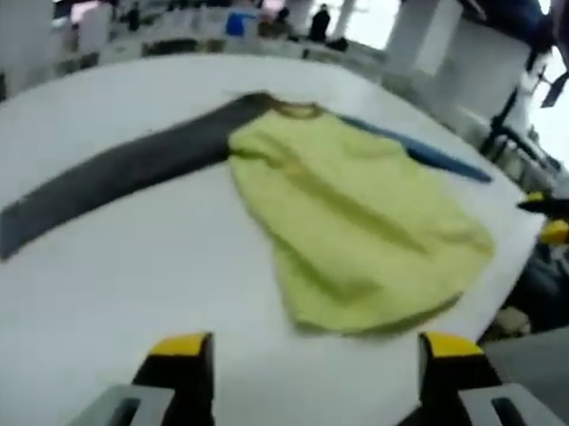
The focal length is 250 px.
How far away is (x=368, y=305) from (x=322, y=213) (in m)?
0.10

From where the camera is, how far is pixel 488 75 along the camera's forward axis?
9.509 feet

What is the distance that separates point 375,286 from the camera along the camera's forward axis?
18.7 cm

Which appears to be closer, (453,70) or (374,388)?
(374,388)

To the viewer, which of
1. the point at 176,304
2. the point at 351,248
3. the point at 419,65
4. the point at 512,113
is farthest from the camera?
the point at 419,65

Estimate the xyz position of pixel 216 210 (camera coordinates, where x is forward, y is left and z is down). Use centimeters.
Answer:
(22.6, 6.2, -0.3)

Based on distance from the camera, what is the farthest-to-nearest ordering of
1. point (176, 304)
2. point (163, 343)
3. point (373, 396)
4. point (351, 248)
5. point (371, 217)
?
point (371, 217), point (351, 248), point (176, 304), point (373, 396), point (163, 343)

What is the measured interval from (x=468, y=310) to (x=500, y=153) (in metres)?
1.86

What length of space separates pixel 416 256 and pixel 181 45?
3401mm

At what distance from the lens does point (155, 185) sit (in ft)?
0.77

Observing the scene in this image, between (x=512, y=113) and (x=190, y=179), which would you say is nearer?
(x=190, y=179)

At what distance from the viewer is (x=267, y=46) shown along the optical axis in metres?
2.02

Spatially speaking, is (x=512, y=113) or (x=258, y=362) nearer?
(x=258, y=362)

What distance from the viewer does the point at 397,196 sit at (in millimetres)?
297

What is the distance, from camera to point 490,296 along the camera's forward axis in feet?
0.65

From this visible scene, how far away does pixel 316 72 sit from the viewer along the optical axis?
859mm

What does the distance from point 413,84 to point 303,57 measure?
1.82 meters

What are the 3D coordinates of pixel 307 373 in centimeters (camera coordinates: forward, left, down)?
(13.3, -1.2, 9.8)

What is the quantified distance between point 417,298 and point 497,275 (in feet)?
0.51

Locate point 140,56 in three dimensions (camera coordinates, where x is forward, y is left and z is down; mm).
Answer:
(1610, 1283, -1357)

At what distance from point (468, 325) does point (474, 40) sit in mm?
5448

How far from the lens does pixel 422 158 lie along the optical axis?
41.0 cm

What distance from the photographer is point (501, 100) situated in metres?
2.84
